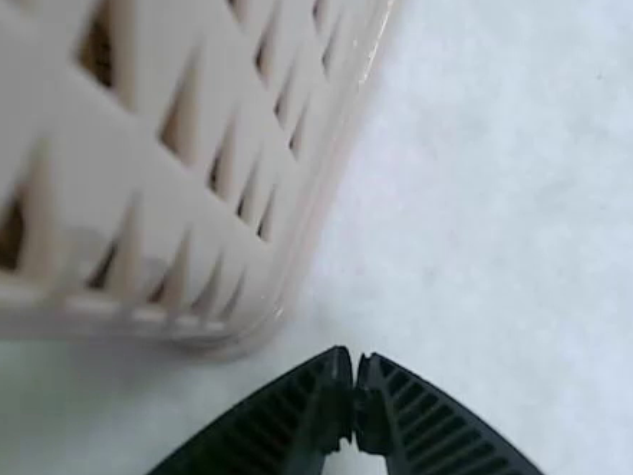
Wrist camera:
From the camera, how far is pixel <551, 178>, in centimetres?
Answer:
~13.8cm
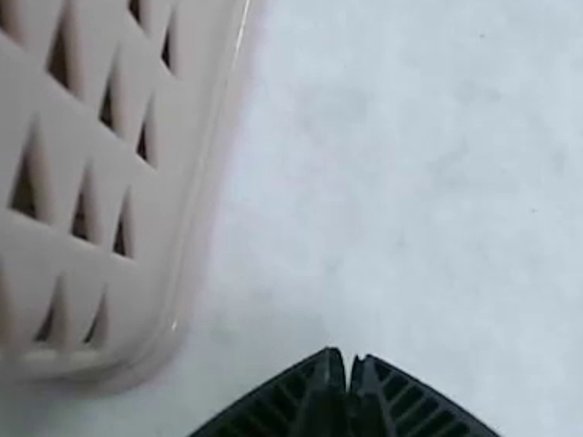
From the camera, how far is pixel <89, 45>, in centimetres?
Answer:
~8.6cm
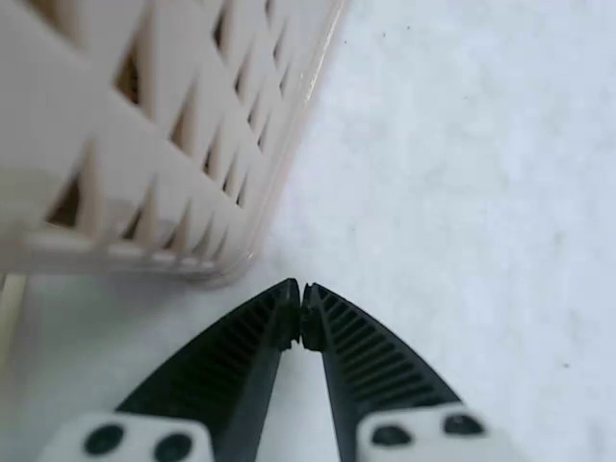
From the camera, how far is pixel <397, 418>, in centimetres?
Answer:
~7.6cm
